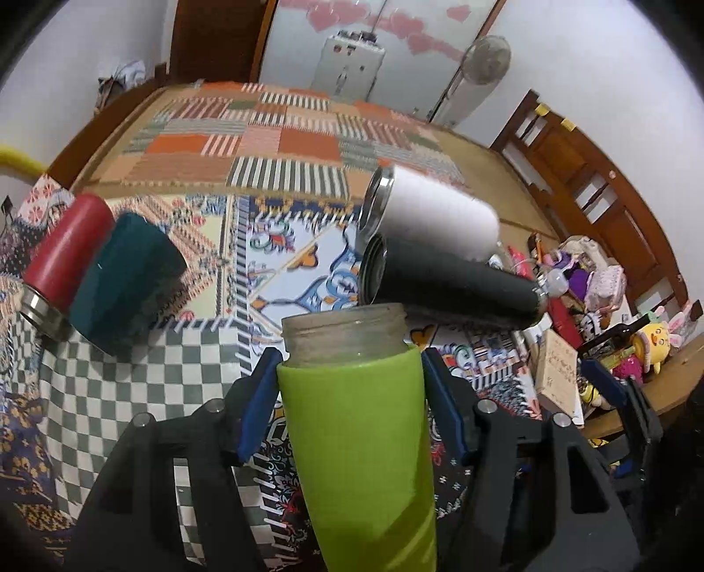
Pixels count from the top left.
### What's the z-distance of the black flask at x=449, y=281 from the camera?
20.3 centimeters from the camera.

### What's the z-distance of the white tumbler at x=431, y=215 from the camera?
22.8 centimeters from the camera.

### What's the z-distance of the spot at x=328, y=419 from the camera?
8.4 centimeters from the camera.

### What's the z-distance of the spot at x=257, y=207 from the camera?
26.8 centimeters from the camera.

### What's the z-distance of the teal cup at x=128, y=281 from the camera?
12.4 centimeters from the camera.

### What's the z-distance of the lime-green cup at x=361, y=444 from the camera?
8.1 centimeters from the camera.

